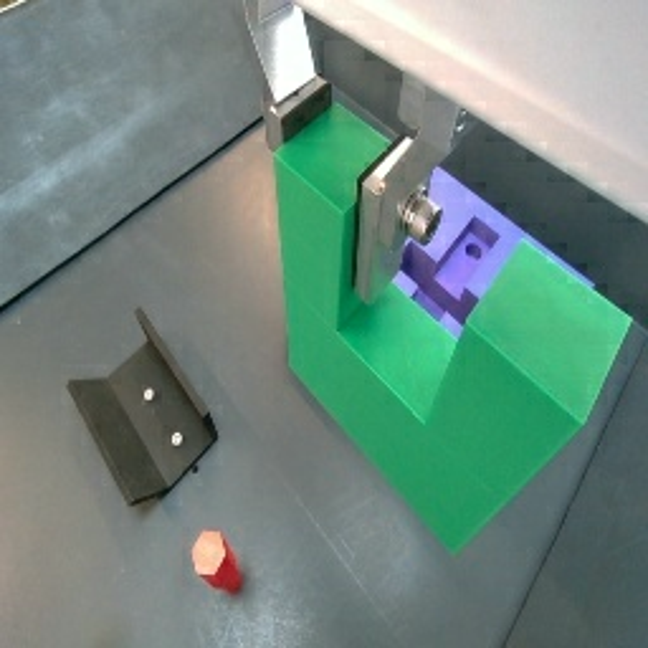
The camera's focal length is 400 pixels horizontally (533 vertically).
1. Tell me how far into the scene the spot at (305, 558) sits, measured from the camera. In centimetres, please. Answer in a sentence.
The distance between the lens and the spot at (305, 558) is 34.8 cm.
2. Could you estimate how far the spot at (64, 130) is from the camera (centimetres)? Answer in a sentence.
Looking through the camera, the spot at (64, 130) is about 47.1 cm away.
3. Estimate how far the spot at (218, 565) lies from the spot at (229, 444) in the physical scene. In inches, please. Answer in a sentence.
The spot at (218, 565) lies at a distance from the spot at (229, 444) of about 5.6 in.
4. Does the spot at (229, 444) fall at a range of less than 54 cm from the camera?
yes
